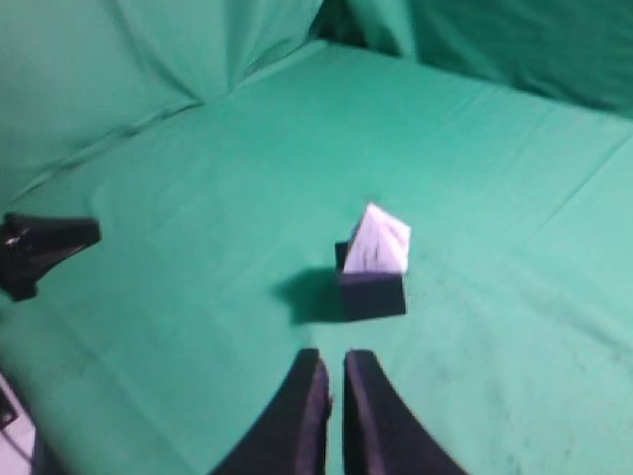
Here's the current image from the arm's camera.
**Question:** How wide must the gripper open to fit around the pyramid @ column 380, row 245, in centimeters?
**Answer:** 5.4cm

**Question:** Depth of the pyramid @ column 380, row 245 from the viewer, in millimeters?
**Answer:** 530mm

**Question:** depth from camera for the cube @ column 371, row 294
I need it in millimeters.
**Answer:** 542mm

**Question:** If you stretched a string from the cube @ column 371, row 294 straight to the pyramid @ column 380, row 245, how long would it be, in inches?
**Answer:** 1.9in

